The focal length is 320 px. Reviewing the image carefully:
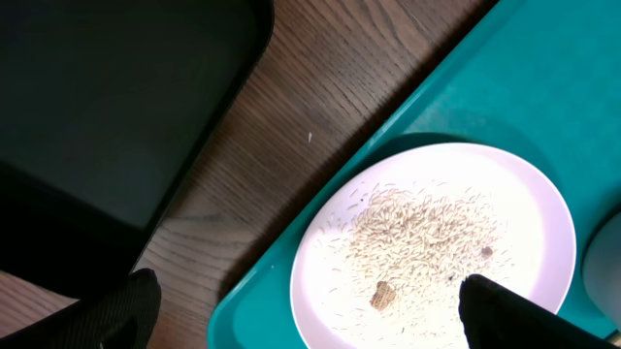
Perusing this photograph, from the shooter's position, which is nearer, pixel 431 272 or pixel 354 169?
pixel 354 169

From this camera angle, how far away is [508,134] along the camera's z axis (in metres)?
0.196

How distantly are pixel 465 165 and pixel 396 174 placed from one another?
1.70 inches

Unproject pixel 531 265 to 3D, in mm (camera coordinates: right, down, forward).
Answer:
(154, 63, 219)

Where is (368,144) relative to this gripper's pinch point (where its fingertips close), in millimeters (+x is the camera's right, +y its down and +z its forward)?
(33, -51, 83)

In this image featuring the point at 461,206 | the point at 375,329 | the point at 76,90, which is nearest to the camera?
the point at 76,90

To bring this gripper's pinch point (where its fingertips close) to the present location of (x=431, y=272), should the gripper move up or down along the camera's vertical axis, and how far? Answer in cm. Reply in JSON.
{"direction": "down", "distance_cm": 3.3}

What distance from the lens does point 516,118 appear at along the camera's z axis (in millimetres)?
194

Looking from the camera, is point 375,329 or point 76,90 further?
point 375,329

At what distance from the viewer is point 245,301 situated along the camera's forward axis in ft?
0.711

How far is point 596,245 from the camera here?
21.6 cm

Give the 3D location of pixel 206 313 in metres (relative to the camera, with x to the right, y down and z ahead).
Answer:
(-0.075, 0.098, 0.222)

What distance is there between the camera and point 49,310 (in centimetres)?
21.3

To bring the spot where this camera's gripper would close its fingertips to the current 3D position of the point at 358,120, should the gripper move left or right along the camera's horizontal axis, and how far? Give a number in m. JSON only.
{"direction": "right", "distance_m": 0.029}

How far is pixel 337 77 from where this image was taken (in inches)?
7.17

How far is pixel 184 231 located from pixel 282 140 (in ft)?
0.287

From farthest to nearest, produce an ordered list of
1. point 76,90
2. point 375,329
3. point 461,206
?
point 375,329 > point 461,206 > point 76,90

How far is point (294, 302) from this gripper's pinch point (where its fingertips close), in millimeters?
115

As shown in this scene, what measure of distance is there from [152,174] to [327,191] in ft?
0.349

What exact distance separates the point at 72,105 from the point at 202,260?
0.120 meters

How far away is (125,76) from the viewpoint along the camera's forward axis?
0.570 feet

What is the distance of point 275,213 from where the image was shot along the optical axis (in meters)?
0.204

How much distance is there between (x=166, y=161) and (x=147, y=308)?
0.385 feet

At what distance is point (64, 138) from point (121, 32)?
0.070 meters

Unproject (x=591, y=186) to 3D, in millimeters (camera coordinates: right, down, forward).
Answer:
(190, 8, 211)

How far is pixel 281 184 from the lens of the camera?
0.199 m

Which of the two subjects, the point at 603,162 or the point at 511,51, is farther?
the point at 603,162
